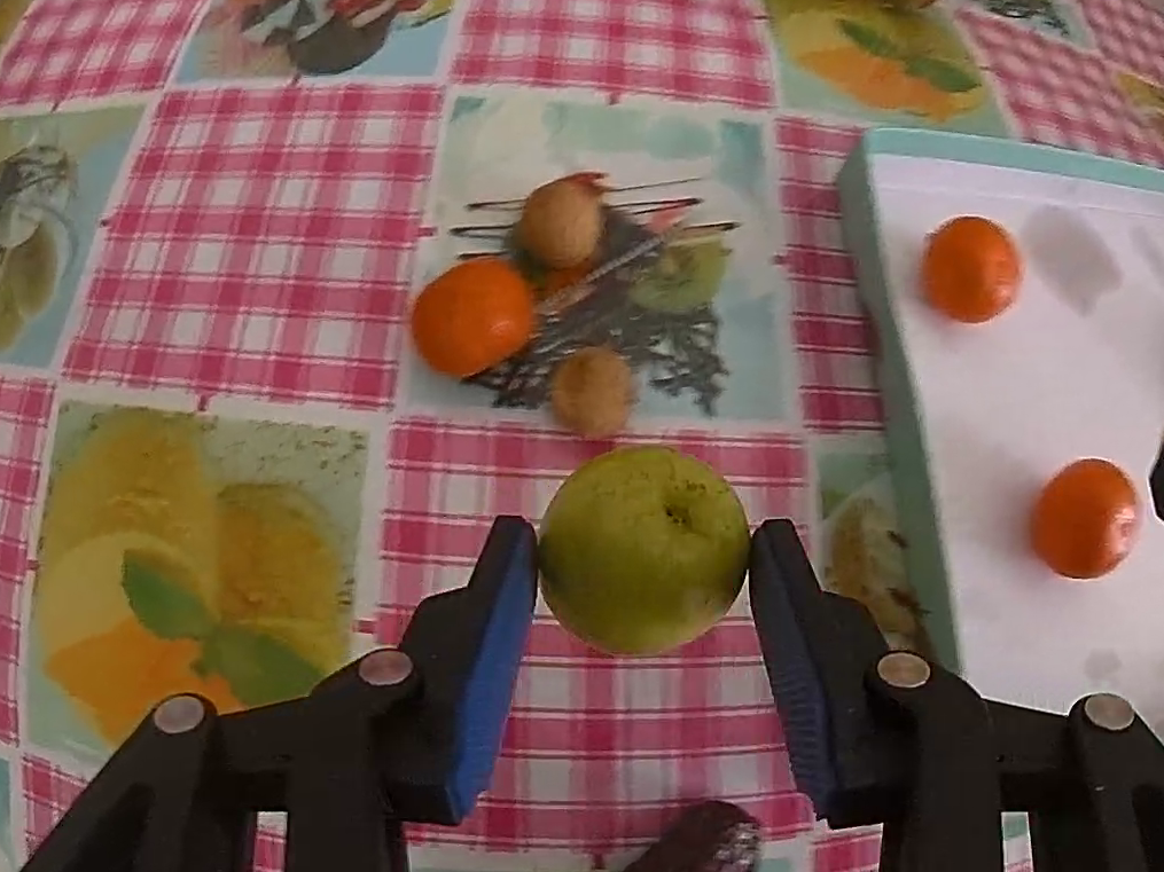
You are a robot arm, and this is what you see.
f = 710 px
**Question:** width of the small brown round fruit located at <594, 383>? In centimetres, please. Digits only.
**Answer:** 2.2

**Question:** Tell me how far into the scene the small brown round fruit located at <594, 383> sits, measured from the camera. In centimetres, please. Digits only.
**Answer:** 18.5

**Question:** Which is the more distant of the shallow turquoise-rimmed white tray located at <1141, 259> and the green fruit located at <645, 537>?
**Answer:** shallow turquoise-rimmed white tray

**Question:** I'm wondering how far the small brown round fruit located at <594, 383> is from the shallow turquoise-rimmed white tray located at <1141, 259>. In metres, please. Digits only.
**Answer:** 0.260

